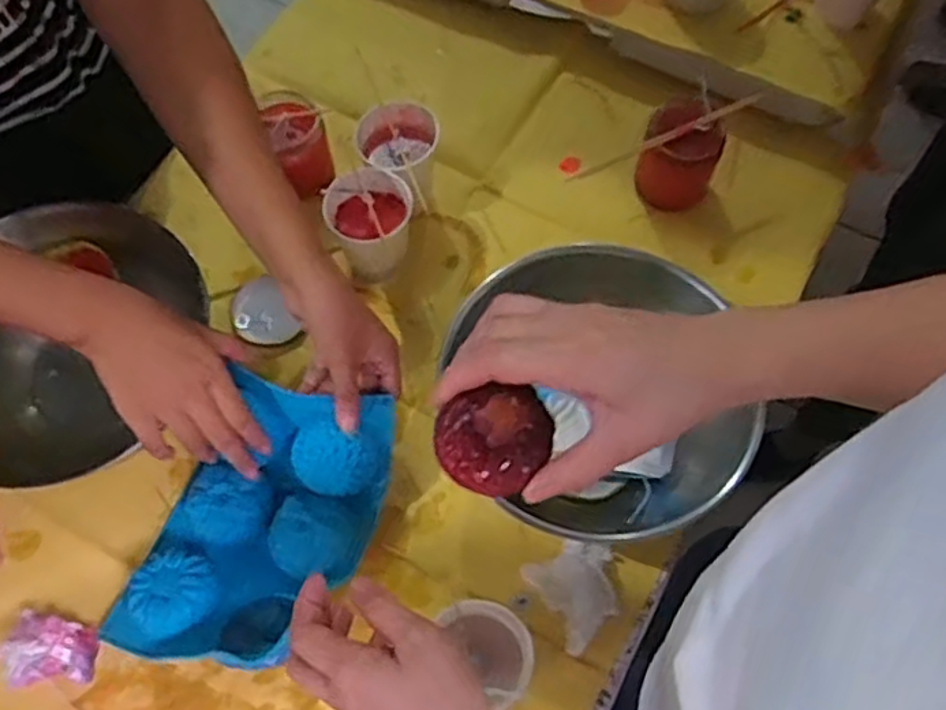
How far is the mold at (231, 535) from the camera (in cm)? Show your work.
Endpoints: (101, 640), (394, 400)
Actual span ≈ 29.8 cm
Span in pixels = sqrt((394 - 101)^2 + (640 - 400)^2) = 379 px
Focal length ≈ 830 px
Distance from the camera = focal length * actual span / span in pixels = 830 * 29.8 / 379 = 65.3 cm
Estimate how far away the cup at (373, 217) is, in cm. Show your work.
Endpoints: (367, 165), (367, 283)
Actual span ≈ 10.8 cm
Span in pixels = 283 - 165 = 118 px
Distance from the camera = focal length * actual span / span in pixels = 830 * 10.8 / 118 = 76.0 cm
